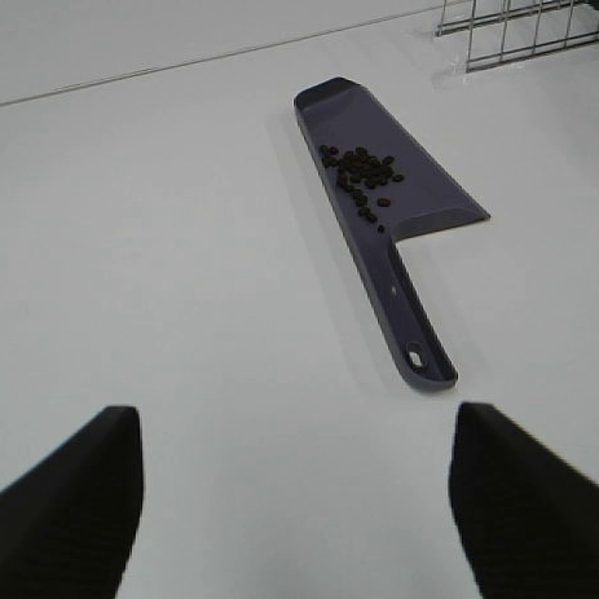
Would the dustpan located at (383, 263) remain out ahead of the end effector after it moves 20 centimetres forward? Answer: yep
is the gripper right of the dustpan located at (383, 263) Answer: nope
